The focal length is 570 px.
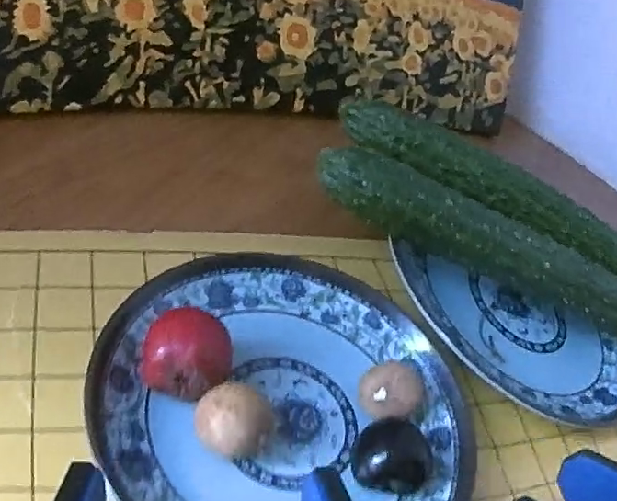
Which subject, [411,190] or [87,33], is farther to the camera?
[87,33]

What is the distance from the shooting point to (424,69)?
16.83 inches

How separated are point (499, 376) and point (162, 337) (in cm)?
15.8

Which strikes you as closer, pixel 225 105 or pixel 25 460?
pixel 25 460

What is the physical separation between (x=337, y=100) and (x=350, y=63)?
0.030 metres

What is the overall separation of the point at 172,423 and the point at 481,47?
40.2 cm

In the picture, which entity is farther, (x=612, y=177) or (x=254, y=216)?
(x=612, y=177)

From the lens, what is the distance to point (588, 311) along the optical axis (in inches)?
10.64

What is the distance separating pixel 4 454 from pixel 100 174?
171mm

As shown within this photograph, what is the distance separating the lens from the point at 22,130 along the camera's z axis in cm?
29.9

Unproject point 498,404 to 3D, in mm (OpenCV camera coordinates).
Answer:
(93, 69, 251)

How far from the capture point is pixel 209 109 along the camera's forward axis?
370 mm

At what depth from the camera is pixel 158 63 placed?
13.16 inches

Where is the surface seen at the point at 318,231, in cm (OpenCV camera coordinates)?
(0.6, -1.0, 30.4)

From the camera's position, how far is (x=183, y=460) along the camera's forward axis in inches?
6.93

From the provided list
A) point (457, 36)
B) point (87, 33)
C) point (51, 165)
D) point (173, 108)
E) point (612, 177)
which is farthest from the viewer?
point (612, 177)

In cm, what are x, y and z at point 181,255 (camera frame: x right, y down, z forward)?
(-5.8, 0.2, 25.4)

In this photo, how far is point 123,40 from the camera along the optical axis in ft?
1.042

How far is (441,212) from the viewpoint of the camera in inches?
10.19

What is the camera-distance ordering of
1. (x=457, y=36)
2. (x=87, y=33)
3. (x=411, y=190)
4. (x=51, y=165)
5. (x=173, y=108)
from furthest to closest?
(x=457, y=36), (x=173, y=108), (x=87, y=33), (x=51, y=165), (x=411, y=190)

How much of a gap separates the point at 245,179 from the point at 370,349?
5.18 inches

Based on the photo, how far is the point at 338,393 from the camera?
219 mm

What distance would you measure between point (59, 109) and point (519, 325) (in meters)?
0.297
